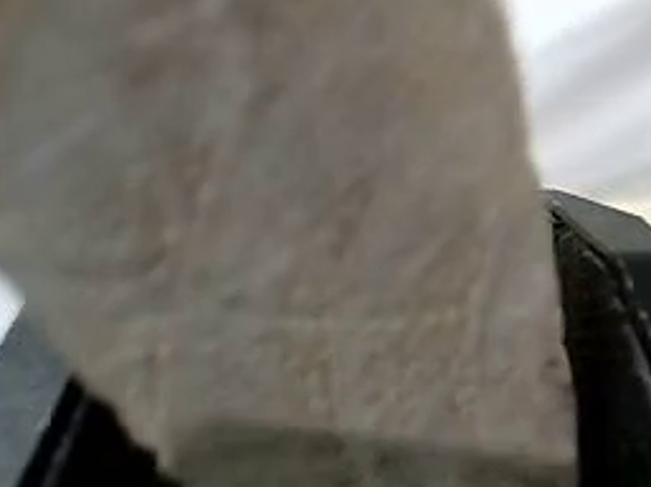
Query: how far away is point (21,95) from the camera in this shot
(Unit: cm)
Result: 7
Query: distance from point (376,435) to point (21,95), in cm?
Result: 4
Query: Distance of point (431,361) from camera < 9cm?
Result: yes
